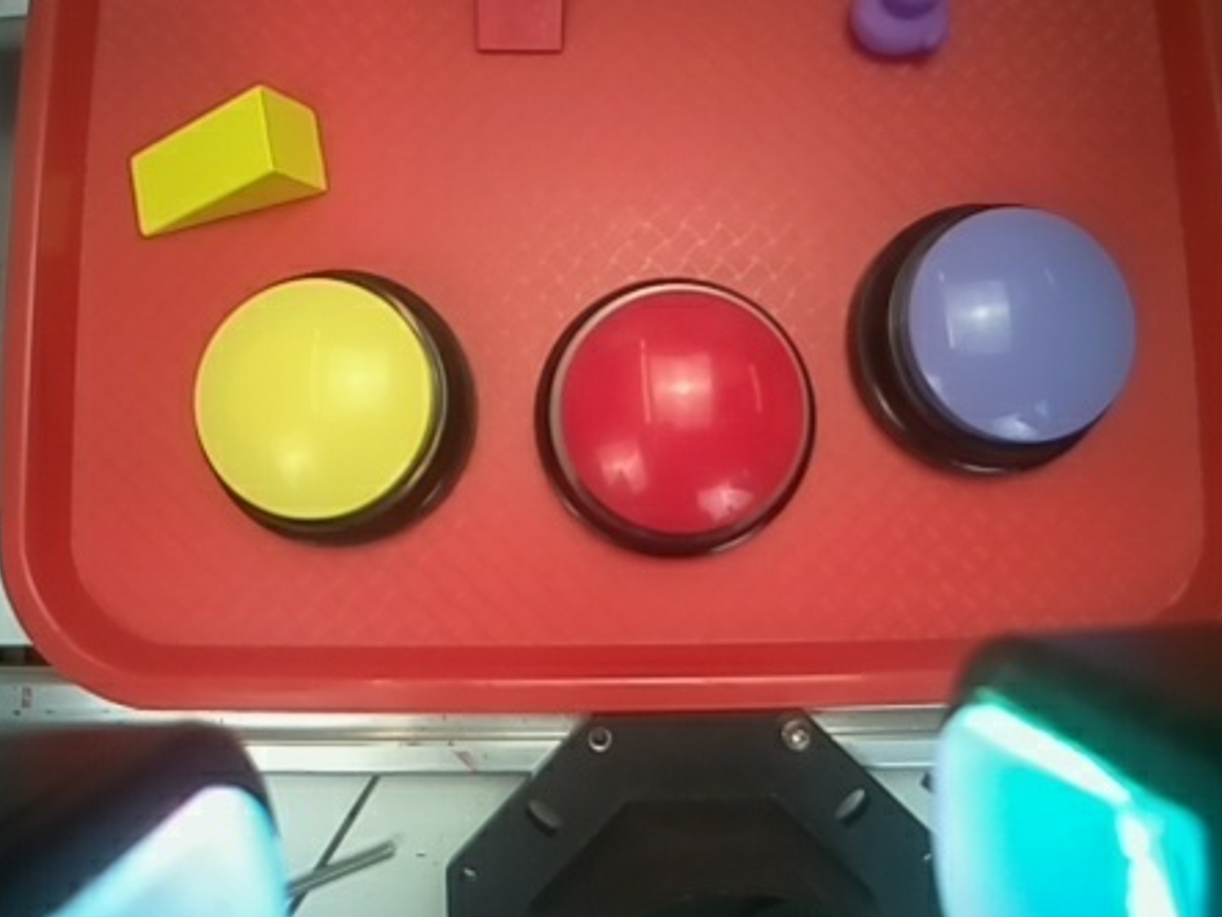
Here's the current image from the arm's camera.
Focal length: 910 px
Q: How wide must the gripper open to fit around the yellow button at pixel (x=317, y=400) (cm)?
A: 6.9 centimetres.
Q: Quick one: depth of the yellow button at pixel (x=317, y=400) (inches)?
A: 10.2 inches.
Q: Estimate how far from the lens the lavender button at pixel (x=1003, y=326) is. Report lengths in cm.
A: 26.6 centimetres.
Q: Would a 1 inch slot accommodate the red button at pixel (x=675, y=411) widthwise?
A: No.
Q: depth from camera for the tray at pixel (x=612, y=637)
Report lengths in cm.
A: 28.9 centimetres.
